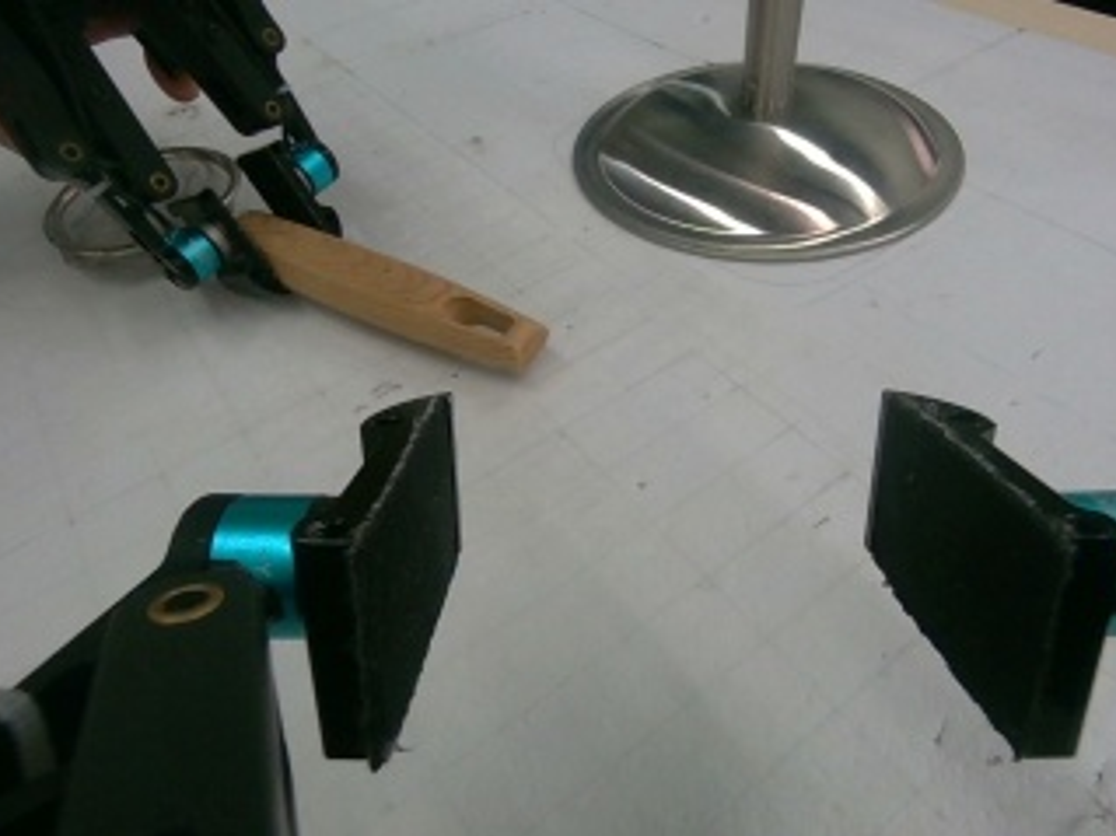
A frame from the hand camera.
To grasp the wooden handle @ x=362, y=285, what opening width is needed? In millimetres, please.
20
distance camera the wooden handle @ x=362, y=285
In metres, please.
0.232
